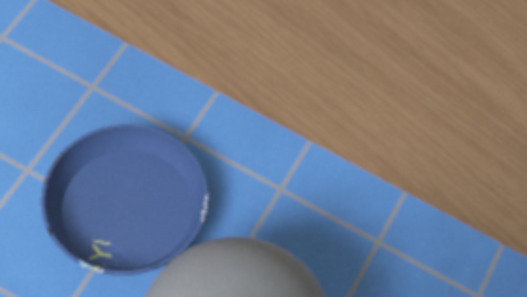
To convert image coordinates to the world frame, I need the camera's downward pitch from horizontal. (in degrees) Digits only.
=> 63
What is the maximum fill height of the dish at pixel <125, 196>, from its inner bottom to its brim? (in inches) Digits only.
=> 0.4
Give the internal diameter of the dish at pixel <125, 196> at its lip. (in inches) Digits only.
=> 2.4
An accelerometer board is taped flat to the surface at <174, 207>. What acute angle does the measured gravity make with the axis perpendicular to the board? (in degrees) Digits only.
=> 0
